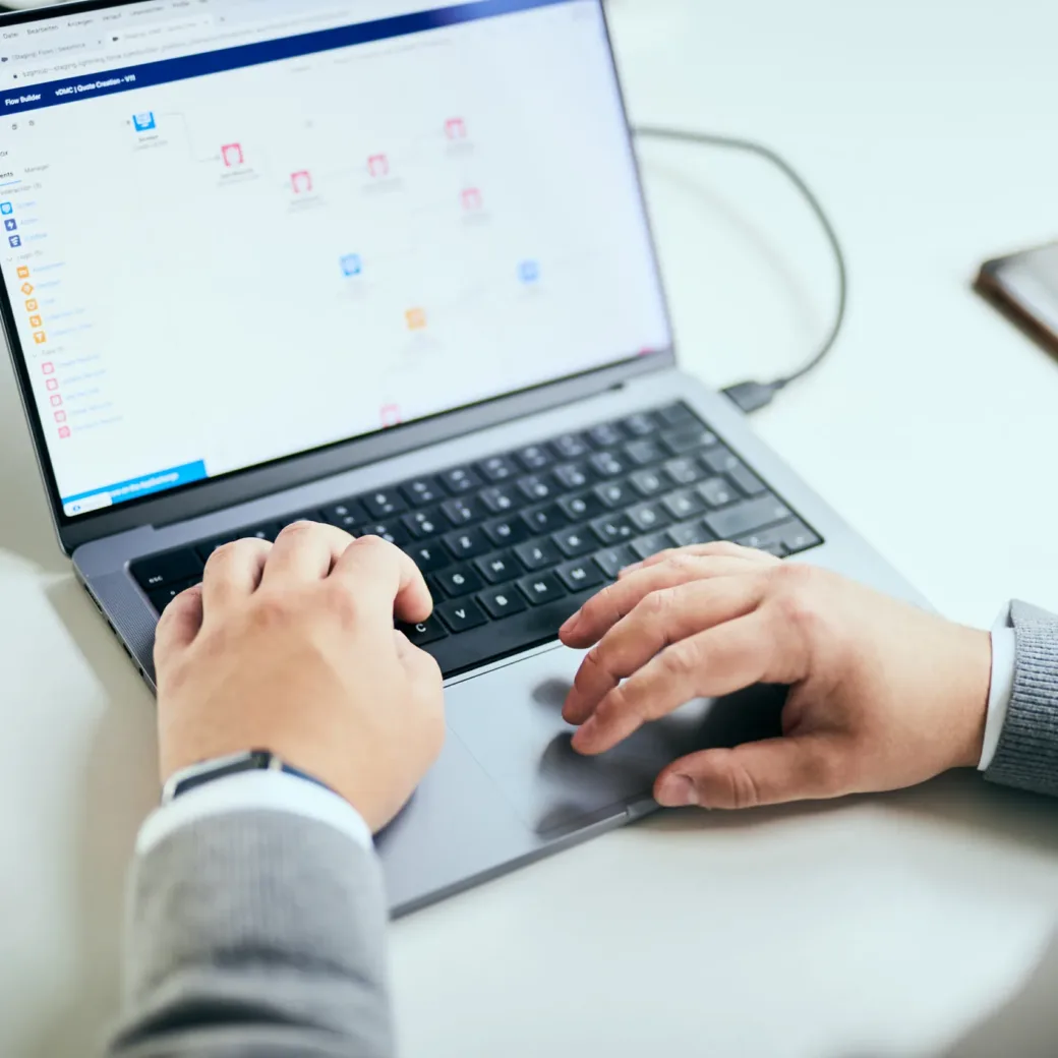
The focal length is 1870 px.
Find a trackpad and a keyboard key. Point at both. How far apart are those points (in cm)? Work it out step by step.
Trackpad: at (550, 759), depth ≈ 71.0 cm
Keyboard key: at (747, 518), depth ≈ 82.4 cm
Offset in the image plane ≈ 12.7 cm
Depth offset = 82.4 - 71.0 = 11.4 cm
Straight-line distance = √(offset in the image plane² + depth offset²) = √(12.7² + 11.4²) = 17.1 cm
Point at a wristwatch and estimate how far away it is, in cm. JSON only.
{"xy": [230, 768], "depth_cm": 63.2}
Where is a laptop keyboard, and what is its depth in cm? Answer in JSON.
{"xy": [538, 526], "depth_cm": 81.1}
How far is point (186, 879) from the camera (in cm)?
60.3
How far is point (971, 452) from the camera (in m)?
0.91
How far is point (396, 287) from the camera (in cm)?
83.5
